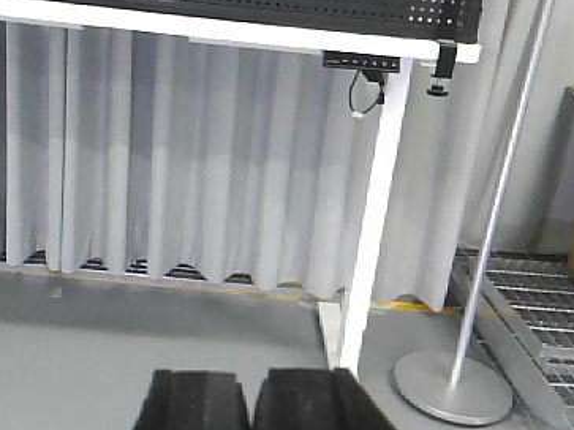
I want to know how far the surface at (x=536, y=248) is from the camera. around 2.41 metres
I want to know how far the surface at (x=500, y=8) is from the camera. around 1.94 metres
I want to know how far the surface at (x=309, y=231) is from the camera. around 2.19 metres
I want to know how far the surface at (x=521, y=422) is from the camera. around 1.80 metres
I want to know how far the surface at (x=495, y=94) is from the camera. around 2.12 metres
